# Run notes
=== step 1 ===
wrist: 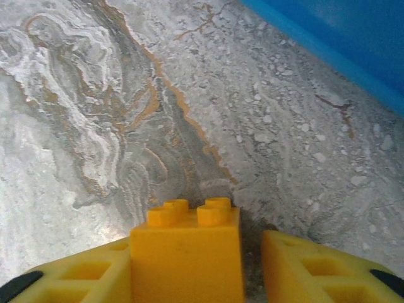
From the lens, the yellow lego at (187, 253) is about 69 millimetres away.
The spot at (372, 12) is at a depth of 87 millimetres.
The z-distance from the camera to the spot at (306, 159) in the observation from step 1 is 94 millimetres.
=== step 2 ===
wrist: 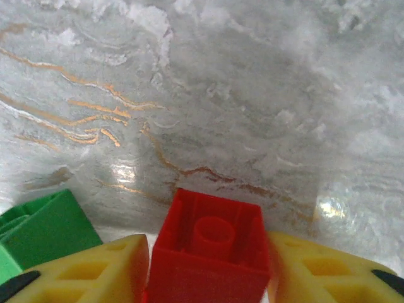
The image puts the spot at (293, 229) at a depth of 93 millimetres.
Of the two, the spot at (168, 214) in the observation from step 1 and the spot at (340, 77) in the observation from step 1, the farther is the spot at (340, 77) in the observation from step 1.
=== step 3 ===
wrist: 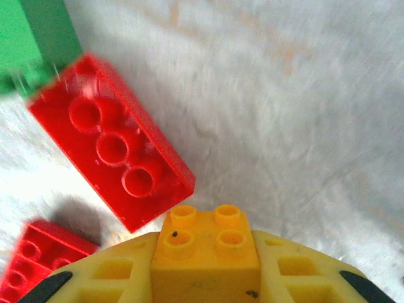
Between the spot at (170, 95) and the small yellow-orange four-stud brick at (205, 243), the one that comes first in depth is the small yellow-orange four-stud brick at (205, 243).
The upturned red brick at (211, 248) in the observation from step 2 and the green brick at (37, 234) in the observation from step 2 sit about 58 millimetres from each other.
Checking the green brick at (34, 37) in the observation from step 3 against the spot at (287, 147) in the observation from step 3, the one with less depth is the green brick at (34, 37) in the observation from step 3.
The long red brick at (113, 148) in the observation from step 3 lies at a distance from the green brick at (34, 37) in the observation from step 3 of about 43 millimetres.
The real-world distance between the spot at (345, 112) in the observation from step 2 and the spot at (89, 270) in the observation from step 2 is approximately 91 millimetres.
